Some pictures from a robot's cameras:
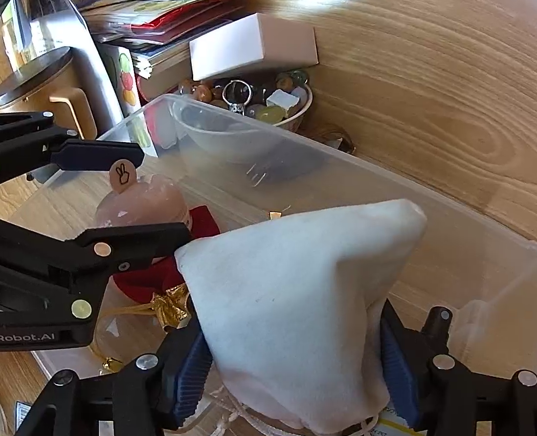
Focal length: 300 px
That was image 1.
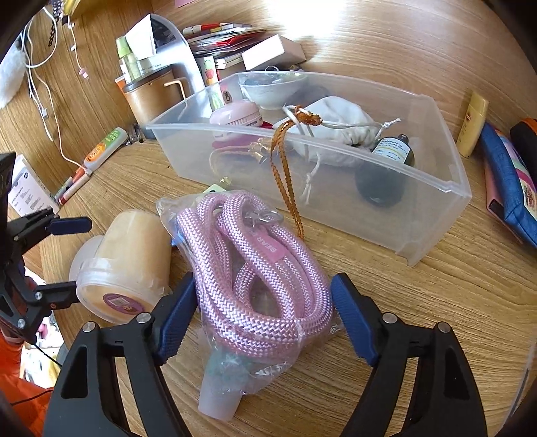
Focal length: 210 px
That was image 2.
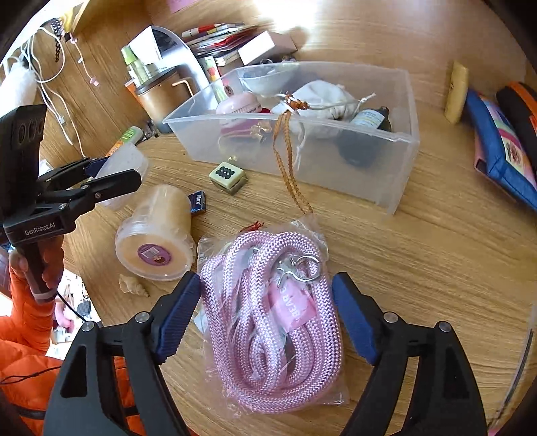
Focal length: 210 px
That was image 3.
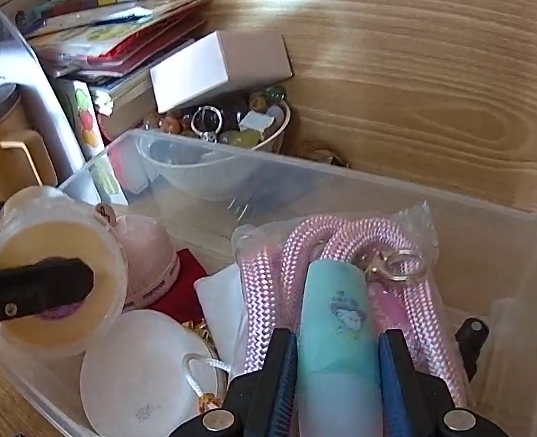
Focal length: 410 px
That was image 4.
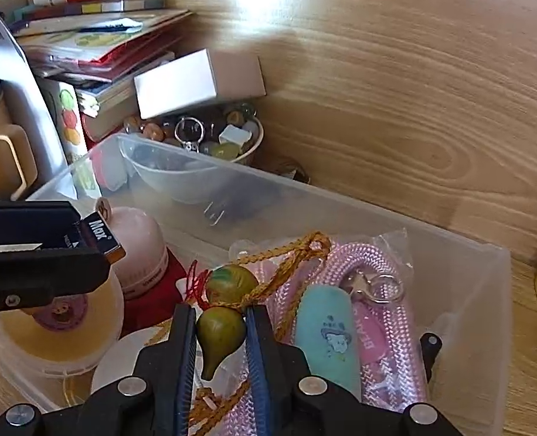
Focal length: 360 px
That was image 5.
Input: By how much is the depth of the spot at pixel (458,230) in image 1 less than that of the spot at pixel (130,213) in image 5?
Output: 3.2 inches.
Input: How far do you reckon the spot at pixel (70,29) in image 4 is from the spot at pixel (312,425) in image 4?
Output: 12.0 inches.
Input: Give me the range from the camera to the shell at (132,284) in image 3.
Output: 6.3 inches.
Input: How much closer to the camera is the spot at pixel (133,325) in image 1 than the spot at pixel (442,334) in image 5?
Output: 1.1 inches.
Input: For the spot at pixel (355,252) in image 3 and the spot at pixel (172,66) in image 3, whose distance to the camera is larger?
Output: The spot at pixel (172,66) in image 3.
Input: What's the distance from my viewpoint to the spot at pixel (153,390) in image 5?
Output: 2.8 inches.
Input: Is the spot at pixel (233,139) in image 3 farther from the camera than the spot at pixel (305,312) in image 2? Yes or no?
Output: Yes.
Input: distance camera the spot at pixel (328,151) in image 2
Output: 3.7 inches.
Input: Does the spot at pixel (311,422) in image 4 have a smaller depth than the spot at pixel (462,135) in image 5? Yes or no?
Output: Yes.
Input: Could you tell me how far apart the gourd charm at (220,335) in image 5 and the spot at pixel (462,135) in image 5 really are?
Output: 8.6 inches.
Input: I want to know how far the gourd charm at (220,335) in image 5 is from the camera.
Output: 4.1 inches.
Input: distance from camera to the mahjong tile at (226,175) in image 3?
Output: 7.7 inches.
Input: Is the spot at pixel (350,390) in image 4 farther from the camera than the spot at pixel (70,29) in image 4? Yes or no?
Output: No.
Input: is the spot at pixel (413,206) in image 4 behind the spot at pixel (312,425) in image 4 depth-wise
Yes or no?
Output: Yes.
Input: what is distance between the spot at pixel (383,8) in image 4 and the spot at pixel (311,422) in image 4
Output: 9.0 inches.
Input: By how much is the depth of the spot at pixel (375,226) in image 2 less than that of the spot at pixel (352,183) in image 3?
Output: 1.3 inches.
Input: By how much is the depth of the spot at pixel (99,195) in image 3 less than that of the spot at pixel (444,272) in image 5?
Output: 2.4 inches.
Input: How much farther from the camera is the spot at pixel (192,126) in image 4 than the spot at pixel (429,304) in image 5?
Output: 2.6 inches.
